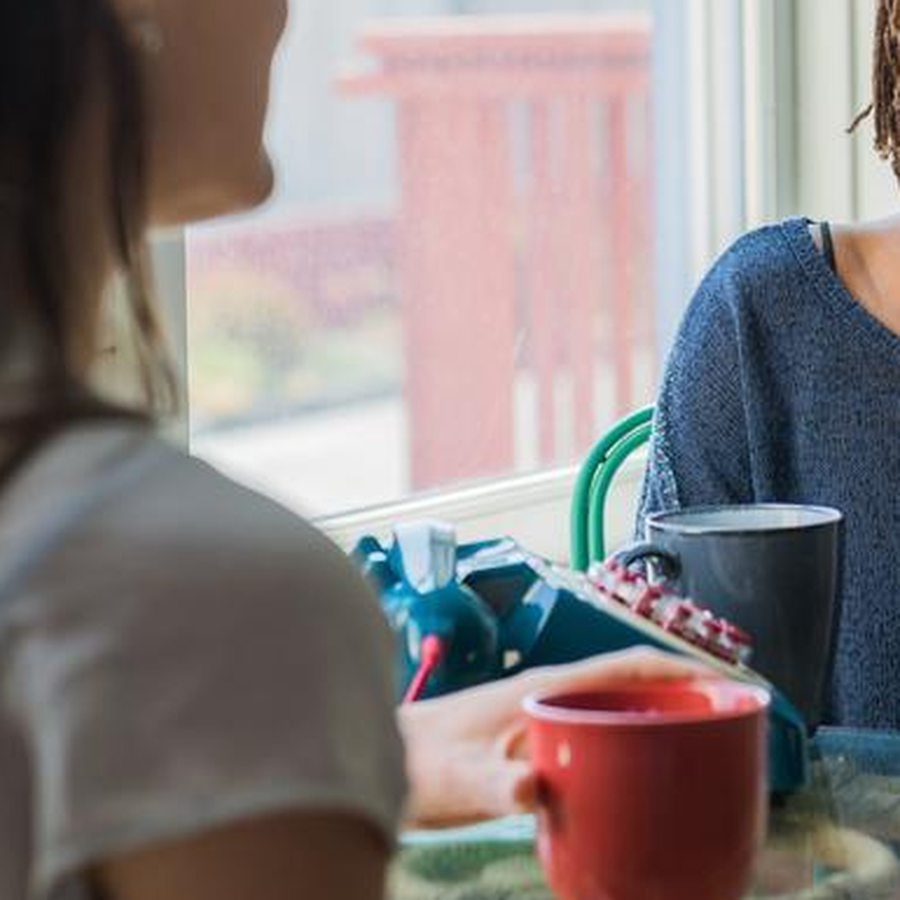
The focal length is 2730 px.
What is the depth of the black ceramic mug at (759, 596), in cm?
128.5
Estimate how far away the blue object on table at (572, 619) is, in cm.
124.9
